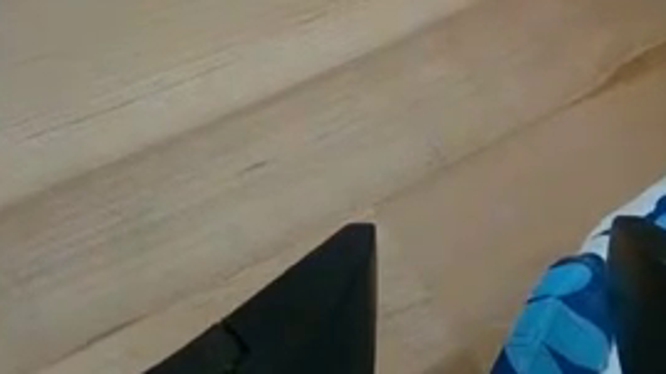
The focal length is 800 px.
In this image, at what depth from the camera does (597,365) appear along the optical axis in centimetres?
11.3

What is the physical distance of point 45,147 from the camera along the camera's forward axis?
15.6 cm

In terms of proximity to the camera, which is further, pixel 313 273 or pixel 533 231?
pixel 533 231

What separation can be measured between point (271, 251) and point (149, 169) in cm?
2.8

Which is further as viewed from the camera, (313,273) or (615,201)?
(615,201)

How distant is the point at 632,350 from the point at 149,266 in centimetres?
9.0

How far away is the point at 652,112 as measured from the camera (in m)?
0.19

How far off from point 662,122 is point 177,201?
0.374 feet

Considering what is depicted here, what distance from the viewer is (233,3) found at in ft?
0.58

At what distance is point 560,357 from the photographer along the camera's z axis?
0.365 ft

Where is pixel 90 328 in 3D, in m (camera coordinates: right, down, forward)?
(-0.041, 0.024, 0.144)

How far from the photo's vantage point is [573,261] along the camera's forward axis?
11.8 centimetres

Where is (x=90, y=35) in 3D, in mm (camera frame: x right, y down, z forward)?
(-49, -31, 168)

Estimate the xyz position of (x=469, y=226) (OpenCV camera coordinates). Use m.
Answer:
(0.028, 0.008, 0.165)

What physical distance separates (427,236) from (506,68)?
0.05 metres

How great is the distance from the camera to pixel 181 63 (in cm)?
16.9

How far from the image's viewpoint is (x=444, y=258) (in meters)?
0.16

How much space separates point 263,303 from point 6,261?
8.1 centimetres

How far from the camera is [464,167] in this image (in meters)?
0.17

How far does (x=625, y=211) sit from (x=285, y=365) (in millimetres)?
78

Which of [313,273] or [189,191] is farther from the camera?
[189,191]
